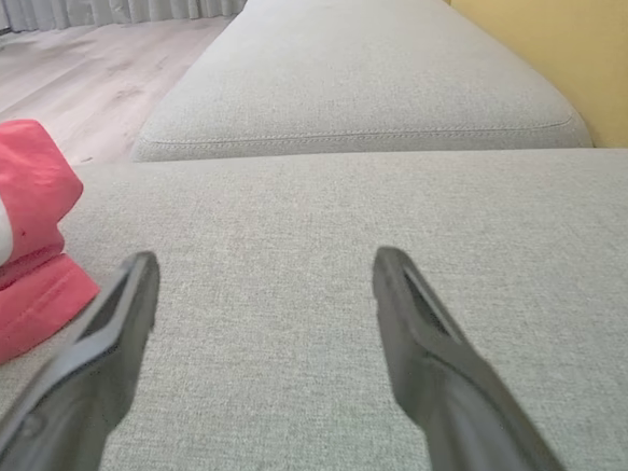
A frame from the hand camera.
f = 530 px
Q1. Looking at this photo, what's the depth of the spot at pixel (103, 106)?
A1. approx. 189.7cm

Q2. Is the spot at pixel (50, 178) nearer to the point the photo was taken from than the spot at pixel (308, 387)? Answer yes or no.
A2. no

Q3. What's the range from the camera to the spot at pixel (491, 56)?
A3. approx. 77.0cm

